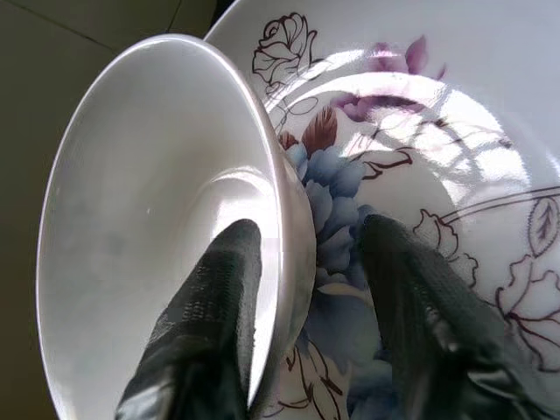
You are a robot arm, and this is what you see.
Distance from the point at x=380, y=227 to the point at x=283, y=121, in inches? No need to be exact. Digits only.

3

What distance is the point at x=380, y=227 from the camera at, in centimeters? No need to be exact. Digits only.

9

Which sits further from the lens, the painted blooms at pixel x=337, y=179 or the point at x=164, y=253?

point at x=164, y=253

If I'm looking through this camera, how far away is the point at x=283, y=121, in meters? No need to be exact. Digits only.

0.15

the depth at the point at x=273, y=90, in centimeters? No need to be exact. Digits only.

16

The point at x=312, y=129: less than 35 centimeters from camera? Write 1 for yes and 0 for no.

1

